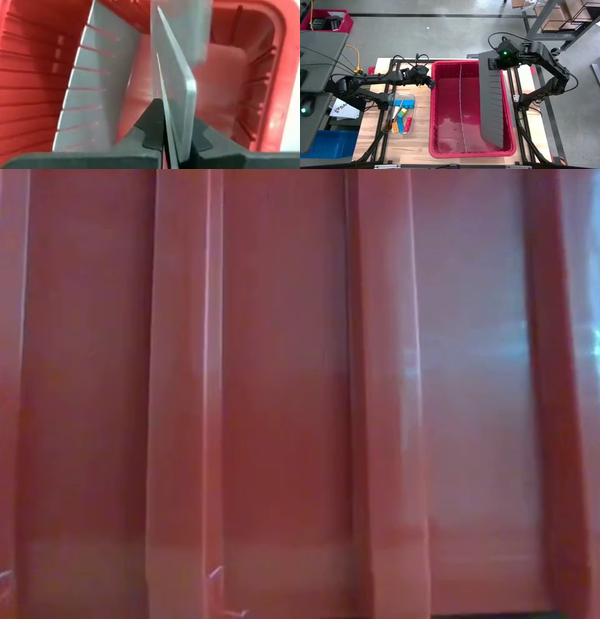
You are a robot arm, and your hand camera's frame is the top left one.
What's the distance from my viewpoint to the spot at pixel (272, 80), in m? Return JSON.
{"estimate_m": 0.216}
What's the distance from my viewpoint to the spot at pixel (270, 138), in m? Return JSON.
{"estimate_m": 0.215}
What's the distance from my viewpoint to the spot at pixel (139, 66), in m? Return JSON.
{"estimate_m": 0.405}
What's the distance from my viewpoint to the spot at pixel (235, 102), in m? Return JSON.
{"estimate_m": 0.374}
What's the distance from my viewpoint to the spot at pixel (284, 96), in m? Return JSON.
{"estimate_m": 0.211}
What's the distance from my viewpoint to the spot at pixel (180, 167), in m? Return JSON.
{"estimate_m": 0.075}
